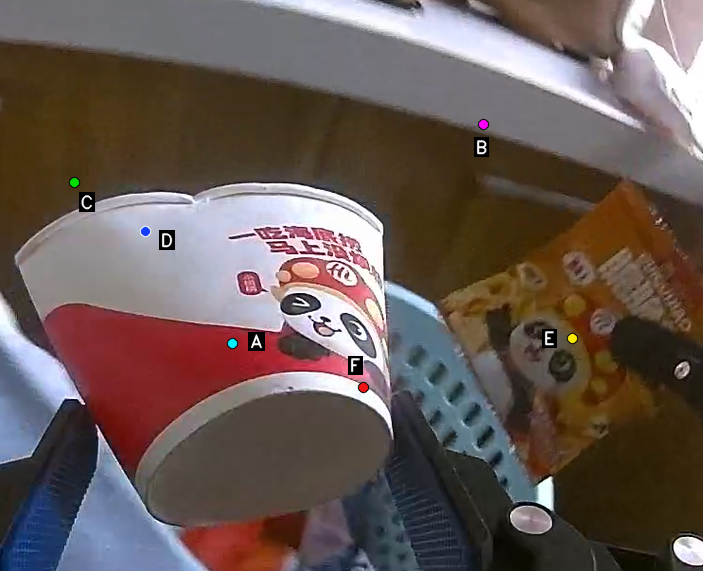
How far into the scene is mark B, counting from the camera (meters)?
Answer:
About 0.40 meters.
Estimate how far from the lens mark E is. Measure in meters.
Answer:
About 0.22 meters.
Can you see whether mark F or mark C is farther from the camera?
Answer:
Mark C.
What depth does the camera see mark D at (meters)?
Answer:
About 0.12 meters.
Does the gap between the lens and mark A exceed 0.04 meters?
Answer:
Yes.
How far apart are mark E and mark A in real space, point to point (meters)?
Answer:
About 0.16 meters.
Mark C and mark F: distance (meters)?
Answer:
About 0.35 meters.
